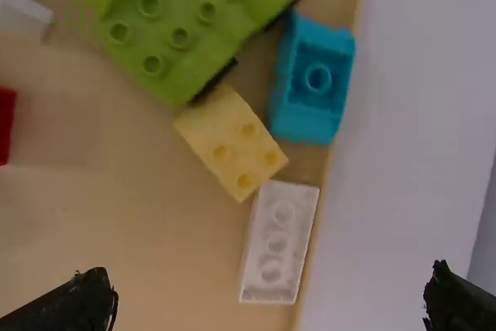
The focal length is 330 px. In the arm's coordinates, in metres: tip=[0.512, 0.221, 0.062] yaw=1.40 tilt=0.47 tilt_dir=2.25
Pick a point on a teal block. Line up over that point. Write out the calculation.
Teal block: pixel (312, 81)
Going straight down, the gripper lands at: (218, 221)
Offset right in the image ≈ 0.042 m
Offset up in the image ≈ 0.069 m
Image right, in the arm's axes = (cos(yaw), sin(yaw)) = (cos(1.40), sin(1.40)) = (0.170, 0.985)
Image up, in the arm's axes = (-sin(yaw), cos(yaw)) = (-0.985, 0.170)
Move = offset right · image right + offset up · image up = 0.042 · (0.170, 0.985) + 0.069 · (-0.985, 0.170) = (-0.061, 0.053) m
New position = tip + move = (0.512, 0.221) + (-0.061, 0.053) = (0.451, 0.274) m
Length of the move = √((-0.061)² + 0.053²) = 0.081 m
Lined up before moving (within 0.02 m)? 0.081 ≥ 0.02, so no
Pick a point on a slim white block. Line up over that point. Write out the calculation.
Slim white block: pixel (279, 243)
Going straight down, the gripper lands at: (218, 221)
Offset right in the image ≈ 0.029 m
Offset up in the image ≈ -0.012 m
Image right, in the arm's axes = (cos(yaw), sin(yaw)) = (cos(1.40), sin(1.40)) = (0.170, 0.985)
Image up, in the arm's axes = (-sin(yaw), cos(yaw)) = (-0.985, 0.170)
Move = offset right · image right + offset up · image up = 0.029 · (0.170, 0.985) + (-0.012) · (-0.985, 0.170) = (0.017, 0.027) m
New position = tip + move = (0.512, 0.221) + (0.017, 0.027) = (0.529, 0.248) m
Length of the move = √(0.017² + 0.027²) = 0.032 m
Lined up before moving (within 0.02 m)? 0.032 ≥ 0.02, so no
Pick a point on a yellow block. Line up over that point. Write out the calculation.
Yellow block: pixel (230, 143)
Going straight down, the gripper lands at: (218, 221)
Offset right in the image ≈ 0.002 m
Offset up in the image ≈ 0.041 m
Image right, in the arm's axes = (cos(yaw), sin(yaw)) = (cos(1.40), sin(1.40)) = (0.170, 0.985)
Image up, in the arm's axes = (-sin(yaw), cos(yaw)) = (-0.985, 0.170)
Move = offset right · image right + offset up · image up = 0.002 · (0.170, 0.985) + 0.041 · (-0.985, 0.170) = (-0.040, 0.009) m
New position = tip + move = (0.512, 0.221) + (-0.040, 0.009) = (0.472, 0.230) m
Length of the move = √((-0.040)² + 0.009²) = 0.041 m
Lined up before moving (within 0.02 m)? 0.041 ≥ 0.02, so no
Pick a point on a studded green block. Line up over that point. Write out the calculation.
Studded green block: pixel (172, 31)
Going straight down, the gripper lands at: (218, 221)
Offset right in the image ≈ -0.022 m
Offset up in the image ≈ 0.087 m
Image right, in the arm's axes = (cos(yaw), sin(yaw)) = (cos(1.40), sin(1.40)) = (0.170, 0.985)
Image up, in the arm's axes = (-sin(yaw), cos(yaw)) = (-0.985, 0.170)
Move = offset right · image right + offset up · image up = -0.022 · (0.170, 0.985) + 0.087 · (-0.985, 0.170) = (-0.089, -0.007) m
New position = tip + move = (0.512, 0.221) + (-0.089, -0.007) = (0.423, 0.214) m
Length of the move = √((-0.089)² + (-0.007)²) = 0.089 m
Lined up before moving (within 0.02 m)? 0.089 ≥ 0.02, so no
